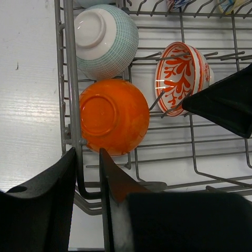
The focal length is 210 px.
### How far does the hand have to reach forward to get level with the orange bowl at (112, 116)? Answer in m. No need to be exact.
0.09

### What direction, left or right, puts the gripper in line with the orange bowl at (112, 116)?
right

